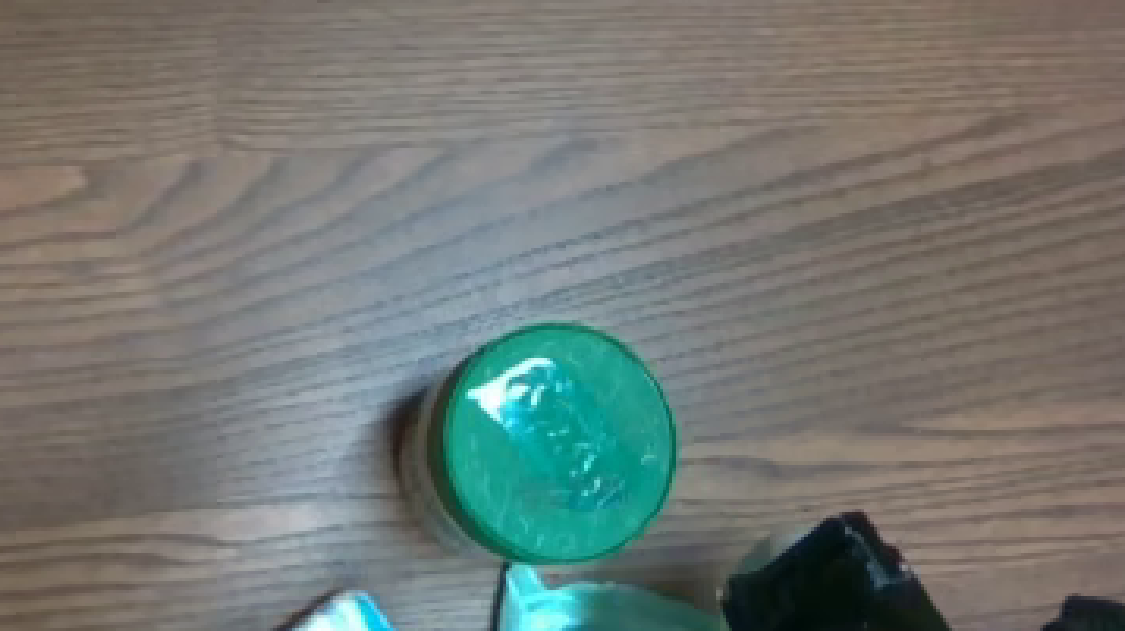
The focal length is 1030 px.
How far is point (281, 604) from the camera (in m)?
0.34
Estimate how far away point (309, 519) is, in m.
0.34
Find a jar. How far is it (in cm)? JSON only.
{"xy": [538, 441], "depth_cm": 27.1}
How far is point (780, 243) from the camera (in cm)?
38.8
